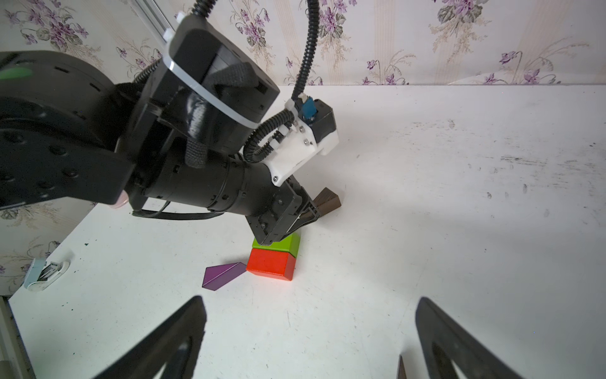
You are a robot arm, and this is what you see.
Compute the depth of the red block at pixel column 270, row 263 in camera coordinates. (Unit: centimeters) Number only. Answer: 28.7
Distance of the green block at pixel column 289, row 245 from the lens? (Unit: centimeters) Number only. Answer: 29.2
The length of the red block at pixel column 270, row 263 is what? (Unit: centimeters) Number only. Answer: 6.4
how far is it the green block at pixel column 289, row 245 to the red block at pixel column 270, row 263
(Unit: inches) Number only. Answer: 1.3
